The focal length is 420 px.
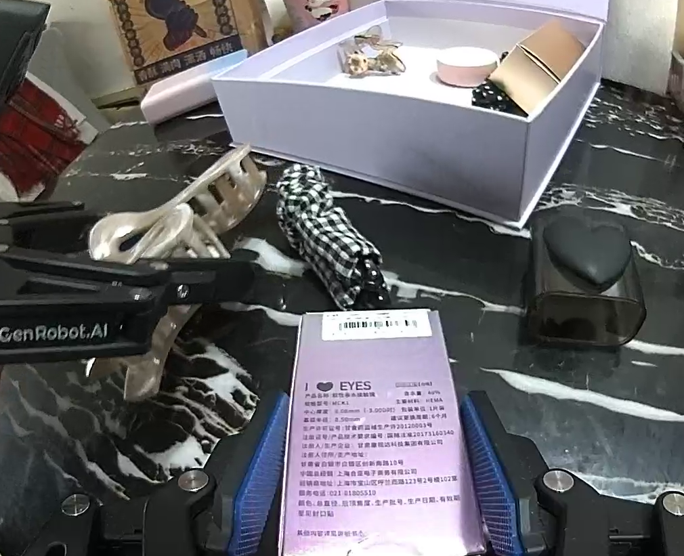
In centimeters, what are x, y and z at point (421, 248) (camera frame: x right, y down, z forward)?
(3.7, -1.4, 19.4)

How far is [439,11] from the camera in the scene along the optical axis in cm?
33.5

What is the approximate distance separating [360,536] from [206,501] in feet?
0.13

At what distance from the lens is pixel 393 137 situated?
0.20 meters

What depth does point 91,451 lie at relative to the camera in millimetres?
154

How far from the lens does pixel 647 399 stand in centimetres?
12.0

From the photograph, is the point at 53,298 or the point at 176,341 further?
the point at 176,341

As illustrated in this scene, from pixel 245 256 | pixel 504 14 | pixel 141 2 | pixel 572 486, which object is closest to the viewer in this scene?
pixel 572 486

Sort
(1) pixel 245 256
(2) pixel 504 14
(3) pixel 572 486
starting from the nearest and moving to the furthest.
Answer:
1. (3) pixel 572 486
2. (1) pixel 245 256
3. (2) pixel 504 14

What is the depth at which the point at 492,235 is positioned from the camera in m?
0.19

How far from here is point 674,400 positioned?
0.381ft

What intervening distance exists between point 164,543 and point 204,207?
0.15 meters

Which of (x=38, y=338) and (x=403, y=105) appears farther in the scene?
(x=403, y=105)

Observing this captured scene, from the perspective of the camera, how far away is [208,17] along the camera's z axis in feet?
1.25

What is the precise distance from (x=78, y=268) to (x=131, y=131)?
0.36 metres

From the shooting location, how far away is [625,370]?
5.14 inches

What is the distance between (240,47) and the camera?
1.355ft

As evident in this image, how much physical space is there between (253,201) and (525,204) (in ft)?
0.44

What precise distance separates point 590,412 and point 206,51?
1.597 feet

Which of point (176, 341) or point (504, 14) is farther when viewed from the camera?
point (504, 14)

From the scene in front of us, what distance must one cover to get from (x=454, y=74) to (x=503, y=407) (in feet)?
0.85

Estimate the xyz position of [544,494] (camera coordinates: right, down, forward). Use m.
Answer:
(0.039, 0.043, 0.068)

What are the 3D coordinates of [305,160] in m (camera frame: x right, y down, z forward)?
(-0.025, -0.076, 0.262)
